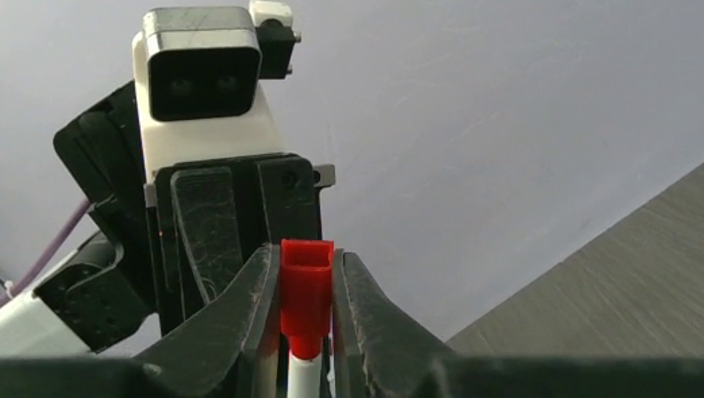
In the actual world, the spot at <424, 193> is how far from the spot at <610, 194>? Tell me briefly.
~22.6 cm
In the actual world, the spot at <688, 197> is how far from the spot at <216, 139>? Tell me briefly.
~55.4 cm
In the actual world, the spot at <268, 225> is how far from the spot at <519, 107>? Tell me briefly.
~53.3 cm
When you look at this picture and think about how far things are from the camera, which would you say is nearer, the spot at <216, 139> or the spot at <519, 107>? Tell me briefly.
Going with the spot at <216, 139>.
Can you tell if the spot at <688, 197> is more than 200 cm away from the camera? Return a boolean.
false
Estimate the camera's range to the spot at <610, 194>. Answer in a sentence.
The depth is 72.8 cm.
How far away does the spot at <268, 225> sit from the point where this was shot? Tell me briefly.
About 22.0 cm from the camera.
